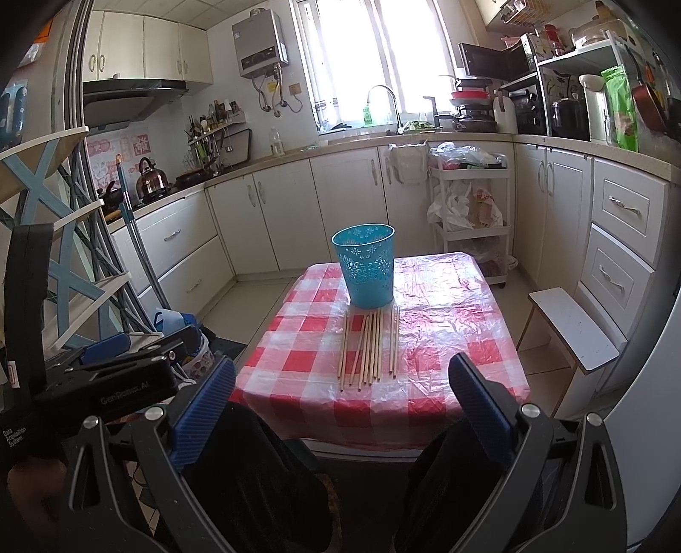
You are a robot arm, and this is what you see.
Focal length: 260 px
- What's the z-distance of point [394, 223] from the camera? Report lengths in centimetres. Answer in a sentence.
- Along the camera's viewing axis, point [394, 223] is 142.3 cm out.
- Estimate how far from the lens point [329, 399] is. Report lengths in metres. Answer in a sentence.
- The depth of point [329, 399] is 0.382 m.
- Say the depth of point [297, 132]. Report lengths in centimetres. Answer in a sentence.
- The camera is separated from point [297, 132] by 171.2 cm.
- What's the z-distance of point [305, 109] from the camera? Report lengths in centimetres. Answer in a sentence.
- Point [305, 109] appears at a camera distance of 161.7 cm.
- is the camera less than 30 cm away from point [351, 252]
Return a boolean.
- false
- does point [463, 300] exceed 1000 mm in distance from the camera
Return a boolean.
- false
